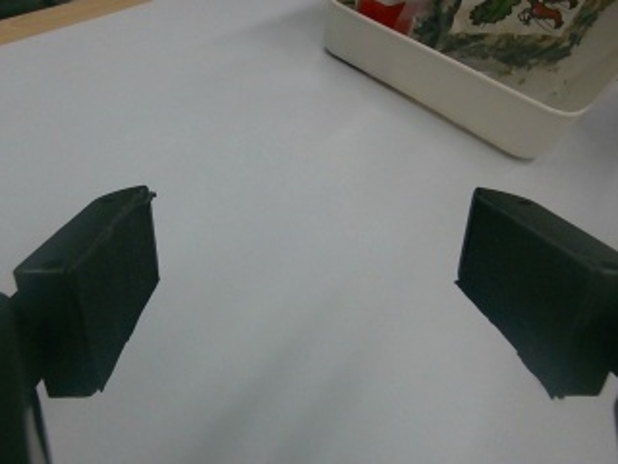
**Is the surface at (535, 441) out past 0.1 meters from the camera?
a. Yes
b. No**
a.

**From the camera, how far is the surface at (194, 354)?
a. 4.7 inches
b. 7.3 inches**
b.

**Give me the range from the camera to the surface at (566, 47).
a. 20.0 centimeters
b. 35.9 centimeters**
b.

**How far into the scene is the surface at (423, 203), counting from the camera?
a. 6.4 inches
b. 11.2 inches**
b.

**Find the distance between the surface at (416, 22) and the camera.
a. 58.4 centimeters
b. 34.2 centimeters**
b.

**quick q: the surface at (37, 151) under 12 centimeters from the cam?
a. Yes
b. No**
b.

